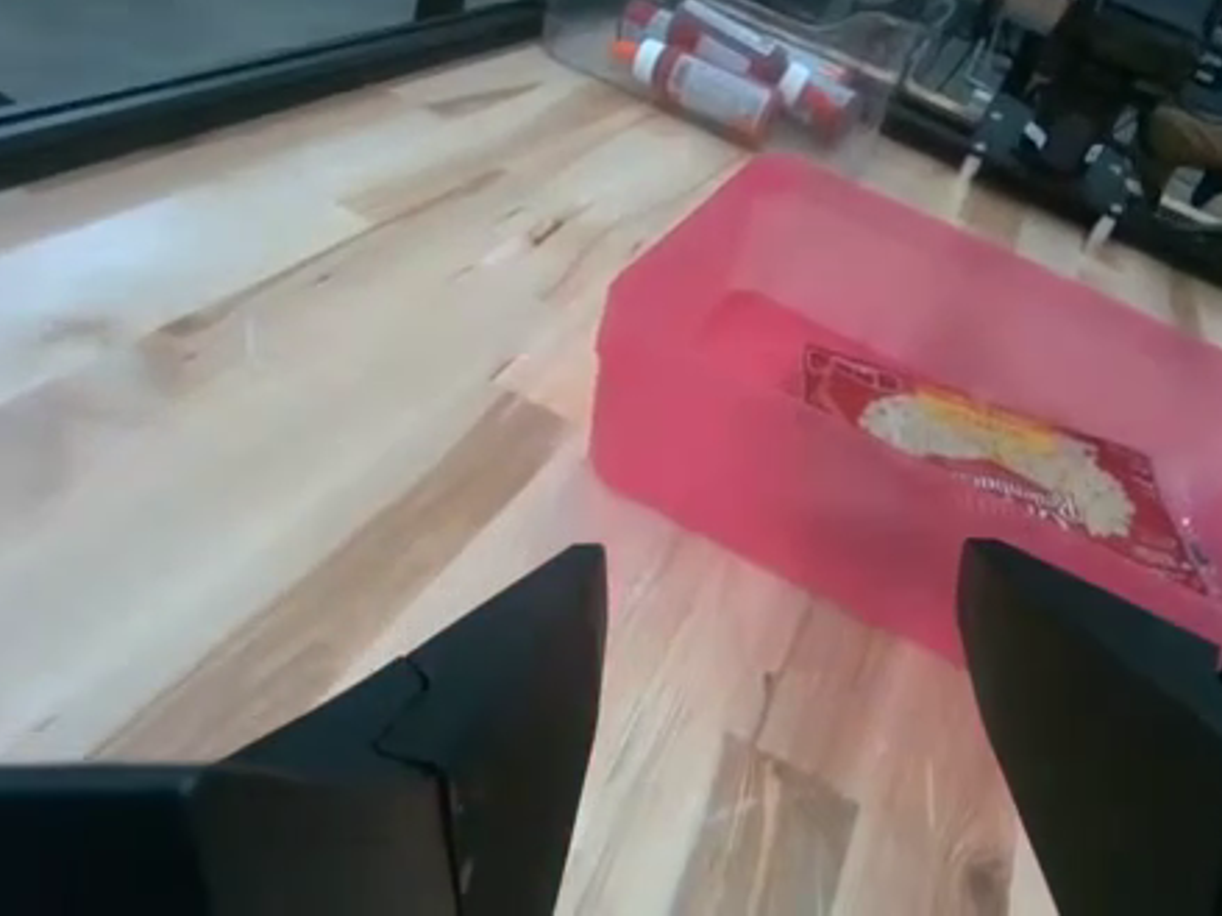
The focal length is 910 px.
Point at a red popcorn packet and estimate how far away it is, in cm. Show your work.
Location: (1075, 480)
Opposite edges: (805, 356), (1185, 529)
Size in pixels = √((1185 − 805)² + (529 − 356)²) = 418 px
Real size ≈ 17.0 cm
Depth = focal length × real size ÷ size in pixels = 910 × 17.0 ÷ 418 = 37.0 cm
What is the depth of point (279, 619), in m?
0.230
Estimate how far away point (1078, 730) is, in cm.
7.9
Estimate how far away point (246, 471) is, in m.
0.263
